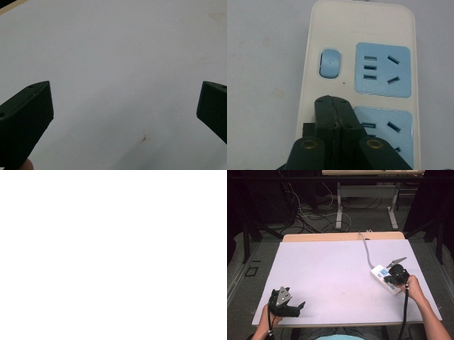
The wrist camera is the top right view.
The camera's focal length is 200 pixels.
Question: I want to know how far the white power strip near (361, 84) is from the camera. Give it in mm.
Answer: Its depth is about 118 mm.

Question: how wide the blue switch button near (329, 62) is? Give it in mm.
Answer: 12 mm wide.

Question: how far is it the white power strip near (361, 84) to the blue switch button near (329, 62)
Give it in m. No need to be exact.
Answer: About 0.02 m apart.

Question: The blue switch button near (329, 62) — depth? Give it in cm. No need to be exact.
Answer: Depth: 12 cm.

